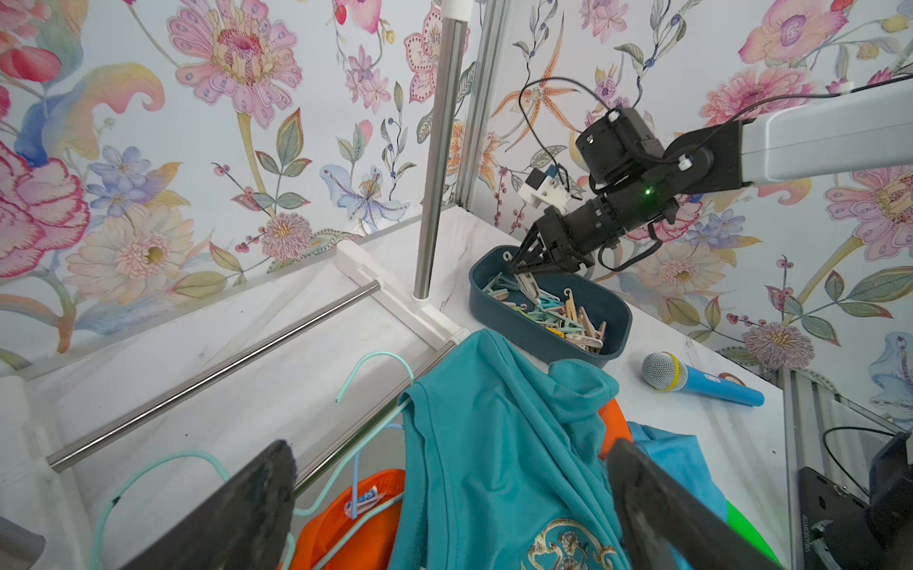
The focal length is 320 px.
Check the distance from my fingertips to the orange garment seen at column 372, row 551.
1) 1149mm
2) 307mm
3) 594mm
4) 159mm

4

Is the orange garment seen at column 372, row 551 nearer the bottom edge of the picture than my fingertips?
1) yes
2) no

1

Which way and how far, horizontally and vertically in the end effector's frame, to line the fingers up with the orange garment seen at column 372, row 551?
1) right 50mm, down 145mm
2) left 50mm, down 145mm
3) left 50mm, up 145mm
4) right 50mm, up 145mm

2

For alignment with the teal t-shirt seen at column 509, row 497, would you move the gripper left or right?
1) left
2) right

2

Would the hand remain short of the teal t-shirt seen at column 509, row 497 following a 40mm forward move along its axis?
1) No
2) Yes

2

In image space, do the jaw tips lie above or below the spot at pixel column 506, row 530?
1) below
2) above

2

